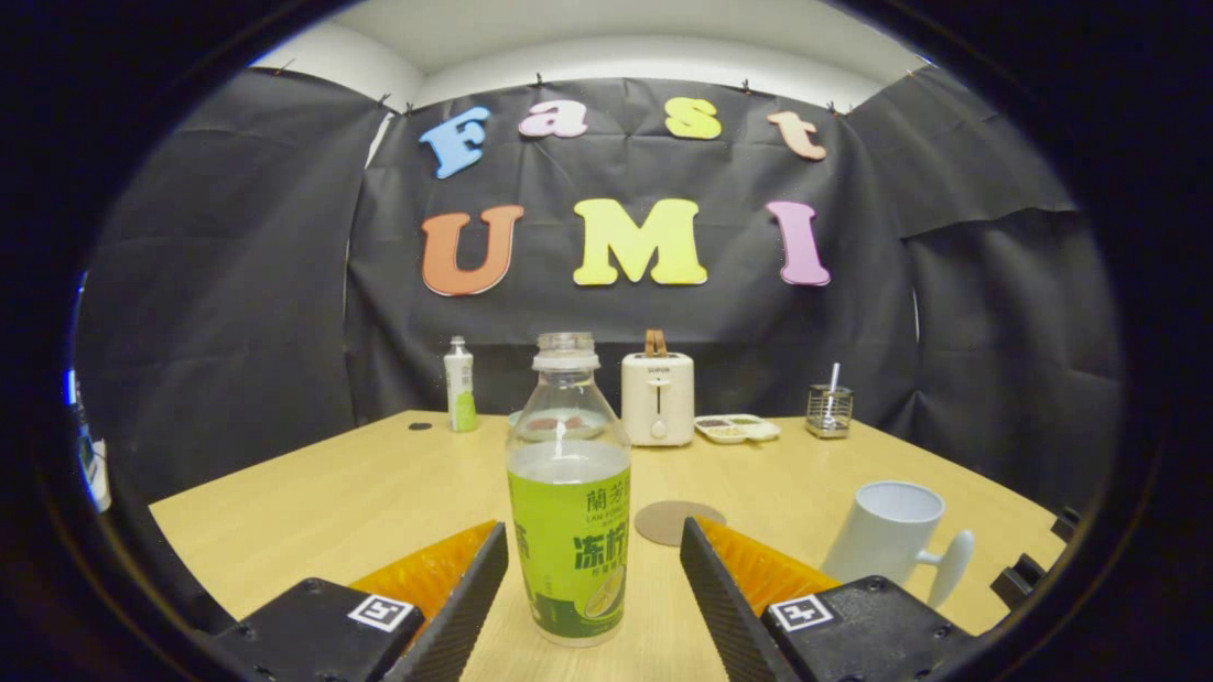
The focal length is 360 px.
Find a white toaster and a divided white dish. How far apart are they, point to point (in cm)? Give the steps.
White toaster: pixel (657, 397), depth ≈ 55.0 cm
Divided white dish: pixel (738, 428), depth ≈ 60.7 cm
Difference across the image ≈ 18.1 cm
Depth difference = 60.7 - 55.0 = 5.7 cm
Distance = √(difference across the image² + depth difference²) = √(18.1² + 5.7²) = 19.0 cm
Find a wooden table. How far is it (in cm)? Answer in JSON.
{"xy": [359, 499], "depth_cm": 33.8}
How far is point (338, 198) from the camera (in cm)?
69.1
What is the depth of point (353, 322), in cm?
83.4
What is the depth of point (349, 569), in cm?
20.2
